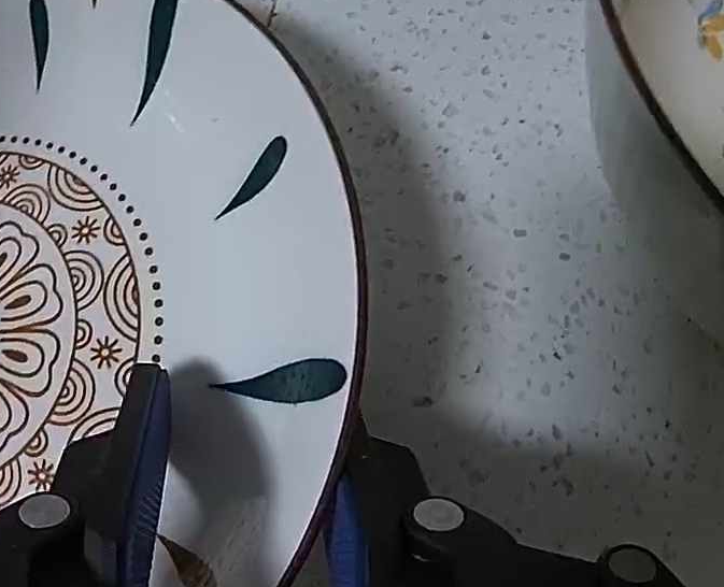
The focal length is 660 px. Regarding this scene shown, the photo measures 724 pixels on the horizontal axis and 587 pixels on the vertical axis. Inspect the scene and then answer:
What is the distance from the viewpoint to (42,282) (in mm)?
134

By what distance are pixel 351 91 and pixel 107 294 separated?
0.074m

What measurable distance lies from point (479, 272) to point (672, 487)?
0.063 metres

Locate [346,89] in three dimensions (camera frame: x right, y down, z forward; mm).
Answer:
(-3, -49, 153)

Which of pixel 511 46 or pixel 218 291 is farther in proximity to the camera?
pixel 511 46

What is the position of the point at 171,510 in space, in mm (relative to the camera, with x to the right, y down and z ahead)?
(-34, 42, 116)

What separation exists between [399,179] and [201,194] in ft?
0.144

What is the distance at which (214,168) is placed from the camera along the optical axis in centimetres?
13.1

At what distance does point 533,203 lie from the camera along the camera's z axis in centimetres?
14.2

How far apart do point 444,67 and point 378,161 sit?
0.106ft

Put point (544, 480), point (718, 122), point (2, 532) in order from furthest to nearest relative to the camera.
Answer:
1. point (718, 122)
2. point (544, 480)
3. point (2, 532)

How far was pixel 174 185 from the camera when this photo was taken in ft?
0.441

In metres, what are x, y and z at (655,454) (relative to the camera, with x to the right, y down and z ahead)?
(0.061, 0.034, 0.123)

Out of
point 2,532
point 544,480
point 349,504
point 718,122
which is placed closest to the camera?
point 2,532

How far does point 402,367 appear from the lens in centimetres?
13.1

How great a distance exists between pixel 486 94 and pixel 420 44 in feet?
0.072

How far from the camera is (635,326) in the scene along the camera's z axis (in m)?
0.132

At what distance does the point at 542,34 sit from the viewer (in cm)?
15.7

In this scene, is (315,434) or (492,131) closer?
(315,434)

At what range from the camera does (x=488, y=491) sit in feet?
0.401

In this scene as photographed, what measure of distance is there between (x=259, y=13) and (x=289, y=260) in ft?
0.273

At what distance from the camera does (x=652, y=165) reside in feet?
0.285

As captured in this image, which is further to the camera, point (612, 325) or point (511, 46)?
point (511, 46)
